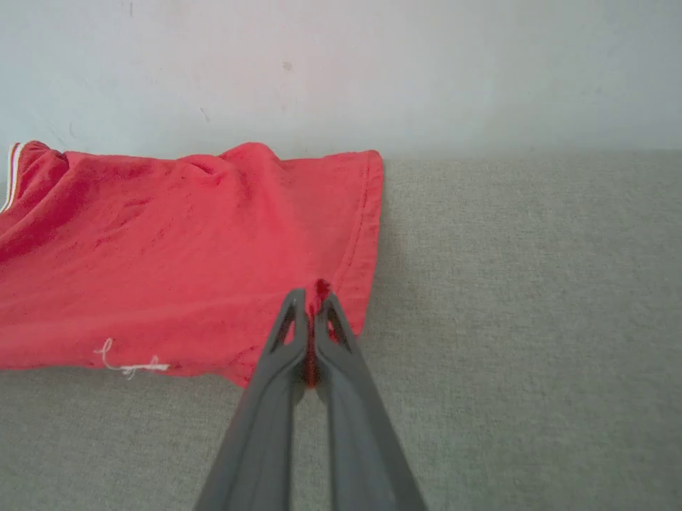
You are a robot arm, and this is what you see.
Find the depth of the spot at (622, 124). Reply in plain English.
It's roughly 0.386 metres from the lens.

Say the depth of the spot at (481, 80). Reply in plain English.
The spot at (481, 80) sits about 0.367 metres away.

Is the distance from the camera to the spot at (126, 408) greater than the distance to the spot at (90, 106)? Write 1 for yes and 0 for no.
0

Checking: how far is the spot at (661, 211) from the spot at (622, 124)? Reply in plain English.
Around 0.185 metres.

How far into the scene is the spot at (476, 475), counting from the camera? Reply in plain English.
Looks like 0.162 metres.

